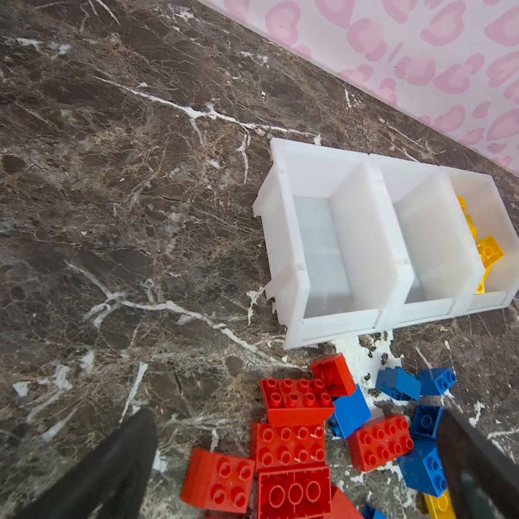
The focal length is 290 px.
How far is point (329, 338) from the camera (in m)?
0.283
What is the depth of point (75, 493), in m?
0.062
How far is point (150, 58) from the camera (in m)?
0.348
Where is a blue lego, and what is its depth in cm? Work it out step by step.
Position in the image: (351, 415)
Edge pixels: (337, 398), (358, 428)
Span in the image = sqrt((358 - 337)**2 + (428 - 398)**2) = 37 px
Actual span ~ 3.3 cm
Distance = focal length * actual span / span in the image = 290 * 3.3 / 37 = 25.9 cm
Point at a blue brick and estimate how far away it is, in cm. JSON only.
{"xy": [421, 467], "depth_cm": 27.7}
